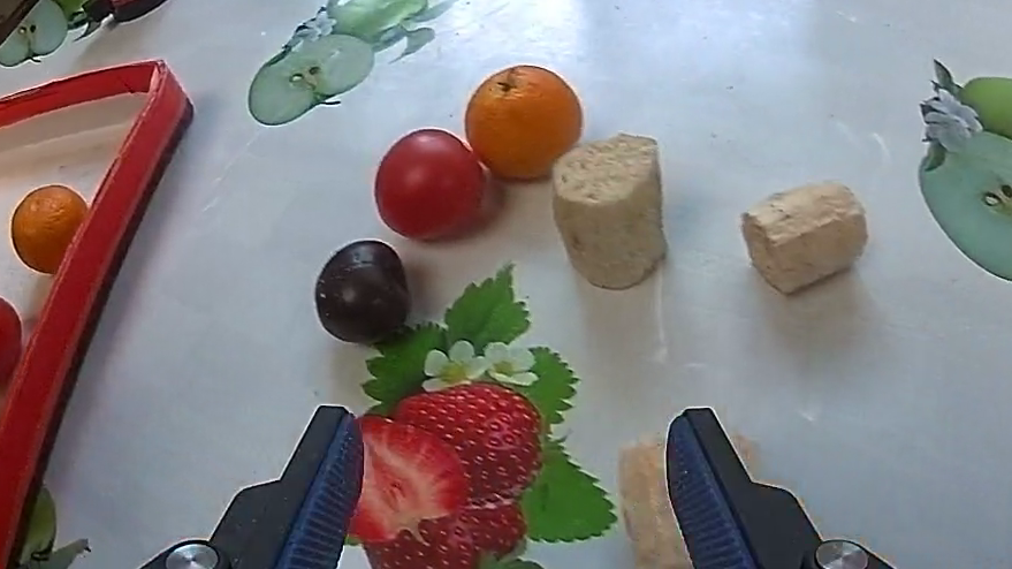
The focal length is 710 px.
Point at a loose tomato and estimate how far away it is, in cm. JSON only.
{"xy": [430, 183], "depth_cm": 19.8}
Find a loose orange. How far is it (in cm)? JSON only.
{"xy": [525, 122], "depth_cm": 20.2}
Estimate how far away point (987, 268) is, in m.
0.17
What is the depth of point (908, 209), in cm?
18.4
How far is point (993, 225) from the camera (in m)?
0.17
